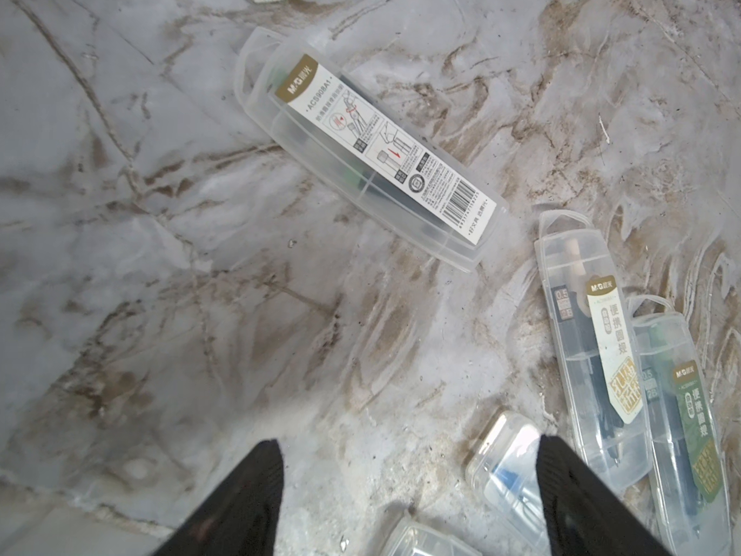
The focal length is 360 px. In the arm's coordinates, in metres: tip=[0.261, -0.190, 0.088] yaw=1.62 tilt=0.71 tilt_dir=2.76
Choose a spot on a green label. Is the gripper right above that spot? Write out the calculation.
Green label: pixel (691, 399)
Going straight down, the gripper lands at: (356, 396)
Gap right in the picture ≈ 0.190 m
Gap up in the picture ≈ -0.010 m
Picture right, in the arm's axes = (cos(yaw), sin(yaw)) = (cos(1.62), sin(1.62)) = (-0.049, 0.999)
Picture up, in the arm's axes = (-sin(yaw), cos(yaw)) = (-0.999, -0.049)
Move = gap right · picture right + gap up · picture up = 0.190 · (-0.049, 0.999) + (-0.010) · (-0.999, -0.049) = (0.001, 0.190) m
New position = tip + move = (0.261, -0.190) + (0.001, 0.190) = (0.262, 0.000) m
Distance to move = √(0.001² + 0.190²) = 0.190 m
Lined up (within 0.02 m)? 0.190 ≥ 0.02, so no
